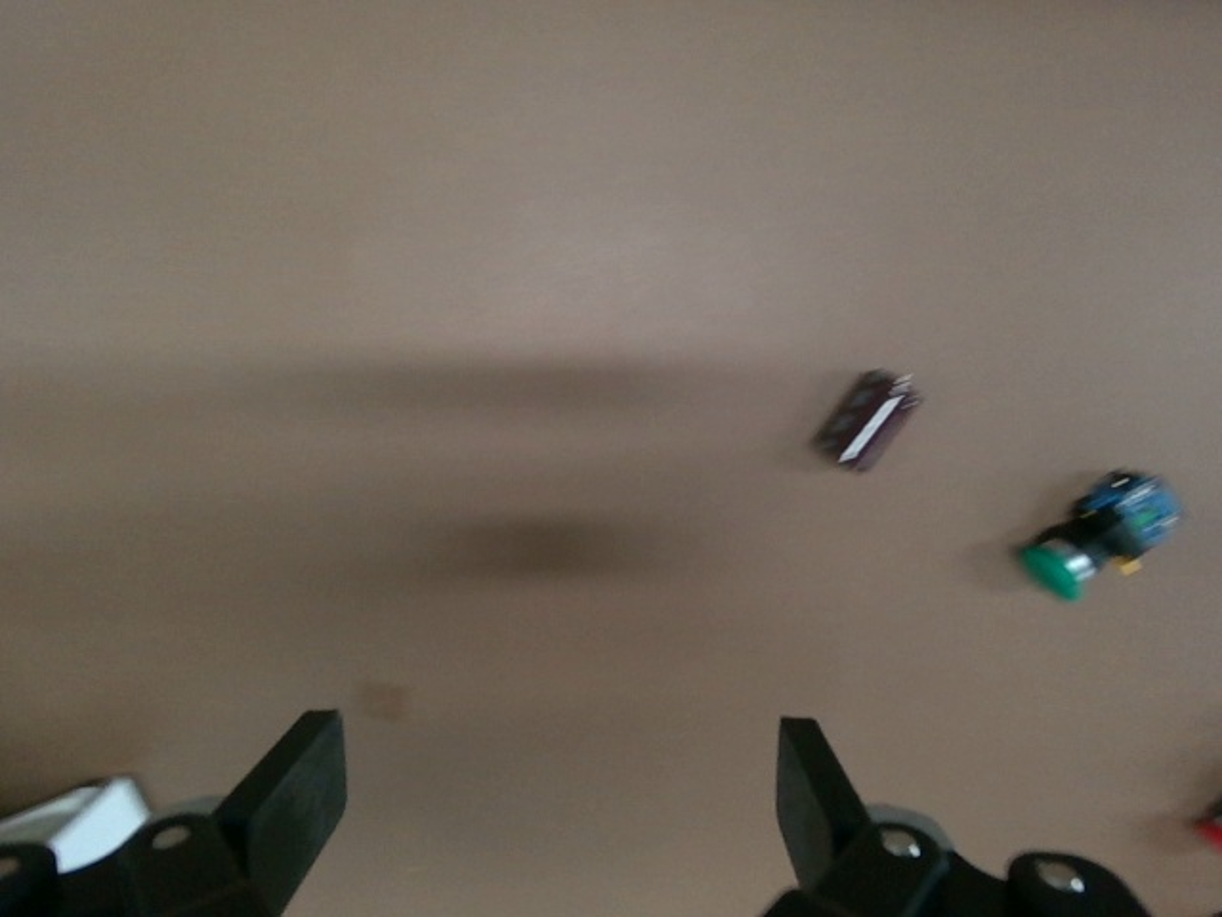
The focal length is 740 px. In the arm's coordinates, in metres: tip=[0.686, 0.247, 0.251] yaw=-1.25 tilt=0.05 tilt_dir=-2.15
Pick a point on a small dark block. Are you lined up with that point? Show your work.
Small dark block: at (863, 417)
Where the gripper would land: (576, 496)
Offset right in the picture ≈ 0.153 m
Offset up in the picture ≈ 0.045 m
Picture right, in the arm's axes = (cos(yaw), sin(yaw)) = (cos(-1.25), sin(-1.25)) = (0.315, -0.949)
Picture up, in the arm's axes = (-sin(yaw), cos(yaw)) = (0.949, 0.315)
Move = offset right × picture right + offset up × picture up = 0.153 × (0.315, -0.949) + 0.045 × (0.949, 0.315) = (0.091, -0.131) m
Target = tip + move = (0.686, 0.247) + (0.091, -0.131) = (0.777, 0.116) m
Length of the move = √(0.091² + (-0.131)²) = 0.160 m
Lined up (within 0.02 m)? 0.160 ≥ 0.02, so no
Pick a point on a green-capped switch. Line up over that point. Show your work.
Green-capped switch: at (1091, 539)
Where the gripper would land: (576, 496)
Offset right in the picture ≈ 0.288 m
Offset up in the picture ≈ -0.026 m
Picture right, in the arm's axes = (cos(yaw), sin(yaw)) = (cos(-1.25), sin(-1.25)) = (0.315, -0.949)
Picture up, in the arm's axes = (-sin(yaw), cos(yaw)) = (0.949, 0.315)
Move = offset right × picture right + offset up × picture up = 0.288 × (0.315, -0.949) + (-0.026) × (0.949, 0.315) = (0.066, -0.282) m
Target = tip + move = (0.686, 0.247) + (0.066, -0.282) = (0.752, -0.035) m
Length of the move = √(0.066² + (-0.282)²) = 0.290 m
Lined up to begin with (within 0.02 m)? 0.290 ≥ 0.02, so no
